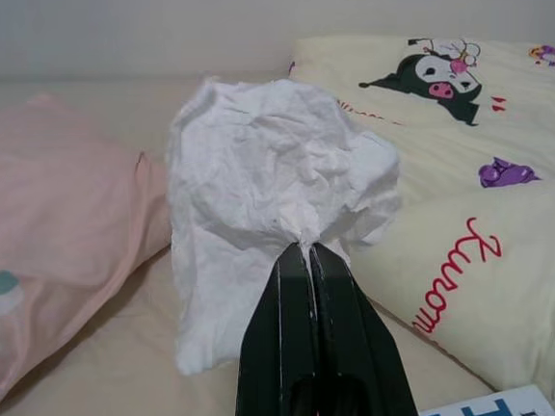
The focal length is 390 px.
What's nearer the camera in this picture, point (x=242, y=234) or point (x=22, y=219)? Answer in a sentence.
It looks like point (x=242, y=234) is nearer.
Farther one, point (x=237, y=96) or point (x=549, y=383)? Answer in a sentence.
That would be point (x=549, y=383).
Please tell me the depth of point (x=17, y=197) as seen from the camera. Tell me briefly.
43.3 centimetres, roughly.
